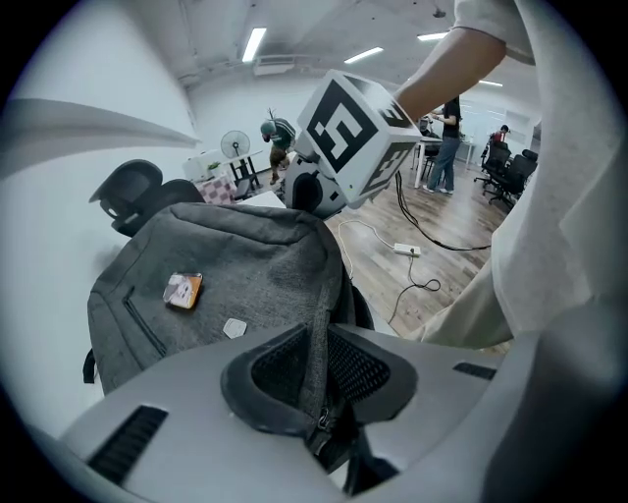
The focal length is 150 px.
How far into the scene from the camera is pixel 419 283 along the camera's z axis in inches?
37.24

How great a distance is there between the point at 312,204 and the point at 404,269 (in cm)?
113.1

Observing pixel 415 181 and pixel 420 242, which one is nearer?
pixel 420 242

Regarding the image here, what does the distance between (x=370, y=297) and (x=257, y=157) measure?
433.2 cm

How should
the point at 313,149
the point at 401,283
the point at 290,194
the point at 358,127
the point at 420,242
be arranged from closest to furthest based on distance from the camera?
1. the point at 358,127
2. the point at 313,149
3. the point at 290,194
4. the point at 401,283
5. the point at 420,242

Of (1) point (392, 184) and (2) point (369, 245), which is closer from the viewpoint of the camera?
(2) point (369, 245)

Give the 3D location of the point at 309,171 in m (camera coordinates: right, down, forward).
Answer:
(-0.005, -0.098, 0.166)

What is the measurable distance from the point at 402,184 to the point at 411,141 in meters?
2.626

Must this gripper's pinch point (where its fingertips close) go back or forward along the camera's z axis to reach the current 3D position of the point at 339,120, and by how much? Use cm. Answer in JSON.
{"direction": "back", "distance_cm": 2.5}

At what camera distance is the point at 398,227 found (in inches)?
54.97

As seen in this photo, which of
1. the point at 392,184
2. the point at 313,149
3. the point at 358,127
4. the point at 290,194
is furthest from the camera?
the point at 392,184

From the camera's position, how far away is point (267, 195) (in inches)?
17.11

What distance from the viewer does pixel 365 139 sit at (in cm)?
8.1

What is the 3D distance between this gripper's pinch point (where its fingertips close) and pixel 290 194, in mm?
170

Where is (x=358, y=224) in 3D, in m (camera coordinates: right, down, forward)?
(0.478, -0.294, 1.535)

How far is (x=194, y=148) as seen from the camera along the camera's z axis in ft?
7.330

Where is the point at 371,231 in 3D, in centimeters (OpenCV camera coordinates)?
(57.7, -20.7, 142.6)

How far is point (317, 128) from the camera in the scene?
102 millimetres

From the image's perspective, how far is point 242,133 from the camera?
9.469 ft

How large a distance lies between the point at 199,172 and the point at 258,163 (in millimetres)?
2974

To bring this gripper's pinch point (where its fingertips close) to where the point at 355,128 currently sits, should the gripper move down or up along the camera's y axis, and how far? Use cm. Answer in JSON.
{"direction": "up", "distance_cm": 13.7}

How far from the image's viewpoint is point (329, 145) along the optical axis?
105mm

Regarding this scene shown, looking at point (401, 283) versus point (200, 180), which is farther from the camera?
point (200, 180)

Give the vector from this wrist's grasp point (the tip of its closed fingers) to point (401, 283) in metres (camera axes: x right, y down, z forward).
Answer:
(0.634, 0.178, 0.869)

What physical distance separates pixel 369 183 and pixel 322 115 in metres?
0.067

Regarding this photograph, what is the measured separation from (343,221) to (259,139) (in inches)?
143.12

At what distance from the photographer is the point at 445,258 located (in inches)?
40.49
